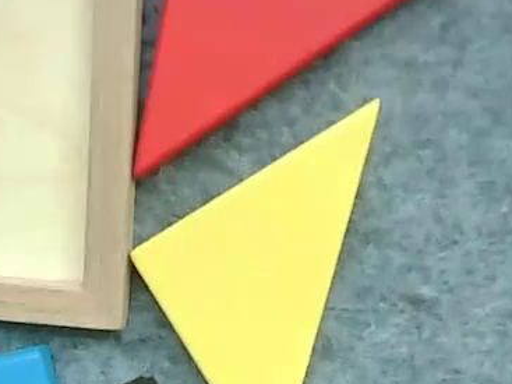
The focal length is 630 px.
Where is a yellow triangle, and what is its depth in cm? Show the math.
Pixel: (257, 277)
Edges: (148, 238), (329, 290)
Span in pixels = √((329 - 148)² + (290 - 238)²) = 188 px
True span ≈ 4.5 cm
Distance = focal length × true span / span in pixels = 630 × 4.5 / 188 = 15.1 cm
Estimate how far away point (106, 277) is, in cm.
15.3
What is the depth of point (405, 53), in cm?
14.8
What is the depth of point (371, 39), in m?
0.148
